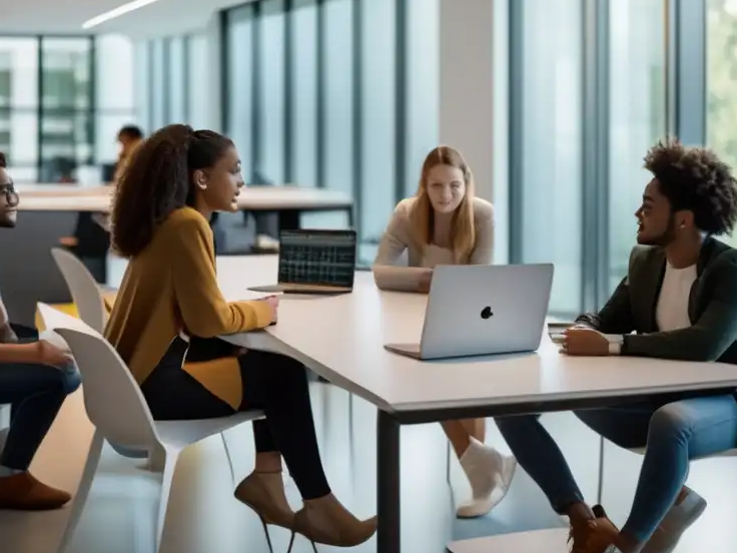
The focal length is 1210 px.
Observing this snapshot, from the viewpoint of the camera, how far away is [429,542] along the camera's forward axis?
3.56 meters

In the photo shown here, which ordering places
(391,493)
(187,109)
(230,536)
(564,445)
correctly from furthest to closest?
(187,109)
(564,445)
(230,536)
(391,493)

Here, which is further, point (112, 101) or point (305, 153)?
point (112, 101)

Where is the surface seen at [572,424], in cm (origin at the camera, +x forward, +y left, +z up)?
(521, -87, -63)

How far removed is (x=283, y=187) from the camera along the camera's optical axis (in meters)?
8.84

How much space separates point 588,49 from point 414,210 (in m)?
3.79

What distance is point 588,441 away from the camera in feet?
15.9

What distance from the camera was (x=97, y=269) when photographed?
6.98 meters

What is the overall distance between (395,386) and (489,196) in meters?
6.16

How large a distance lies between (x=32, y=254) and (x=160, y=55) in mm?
9560

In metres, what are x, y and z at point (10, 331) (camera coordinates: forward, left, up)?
(3.90, 1.16, -0.18)

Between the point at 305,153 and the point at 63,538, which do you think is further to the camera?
the point at 305,153

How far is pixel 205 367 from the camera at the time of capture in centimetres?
318

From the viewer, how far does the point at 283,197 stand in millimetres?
7116

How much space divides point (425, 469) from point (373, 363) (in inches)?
71.4

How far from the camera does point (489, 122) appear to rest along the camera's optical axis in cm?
843

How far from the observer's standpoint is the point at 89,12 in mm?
13135

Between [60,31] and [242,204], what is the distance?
9372 mm

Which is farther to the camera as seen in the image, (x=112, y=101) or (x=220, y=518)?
(x=112, y=101)

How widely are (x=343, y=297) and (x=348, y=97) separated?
7189 millimetres

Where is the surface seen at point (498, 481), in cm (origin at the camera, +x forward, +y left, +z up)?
(390, -42, -66)

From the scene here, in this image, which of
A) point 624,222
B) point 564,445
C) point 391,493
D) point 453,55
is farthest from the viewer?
point 453,55

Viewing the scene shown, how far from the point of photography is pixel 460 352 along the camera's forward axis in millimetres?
2767
